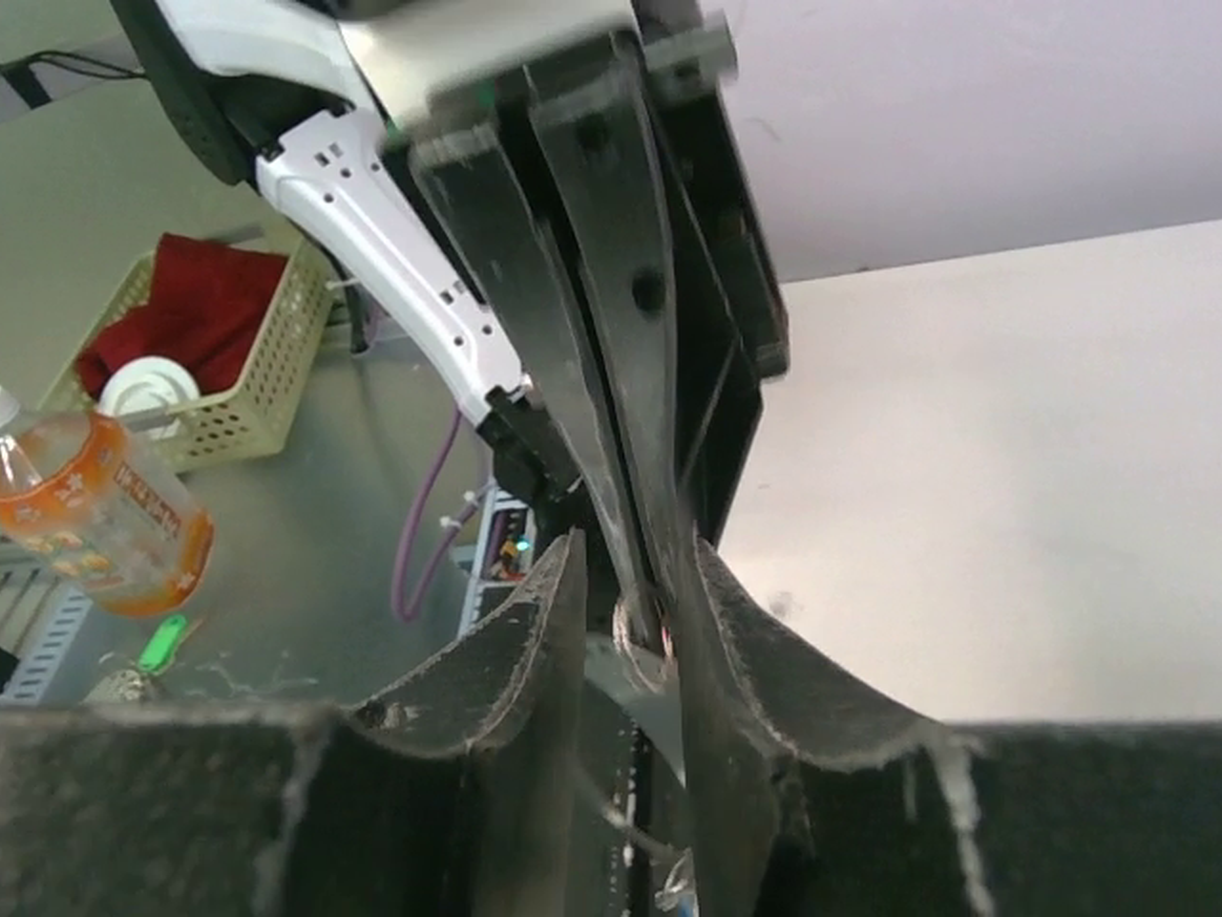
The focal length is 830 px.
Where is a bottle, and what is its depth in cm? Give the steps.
Pixel: (94, 507)
Opposite edges: (34, 551), (125, 431)
Apparent size = √((125 - 34)² + (551 - 431)²) = 151 px
True size ≈ 9.9 cm
Distance = focal length × true size / apparent size = 830 × 9.9 / 151 = 54.4 cm
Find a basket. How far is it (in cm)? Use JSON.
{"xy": [235, 421], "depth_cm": 70.2}
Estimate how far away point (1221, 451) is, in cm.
53.4
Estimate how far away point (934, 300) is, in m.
0.687
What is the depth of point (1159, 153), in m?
0.702
